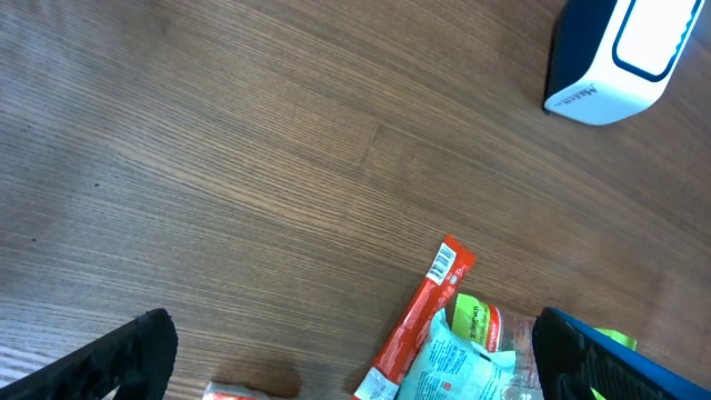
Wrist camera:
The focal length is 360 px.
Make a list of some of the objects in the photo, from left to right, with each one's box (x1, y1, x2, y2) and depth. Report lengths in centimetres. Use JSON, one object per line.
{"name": "red snack stick package", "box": [352, 234, 475, 400], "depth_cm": 30.7}
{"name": "light blue plastic packet", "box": [397, 309, 515, 400], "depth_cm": 27.0}
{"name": "green snack wrapper", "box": [451, 294, 637, 400], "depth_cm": 31.1}

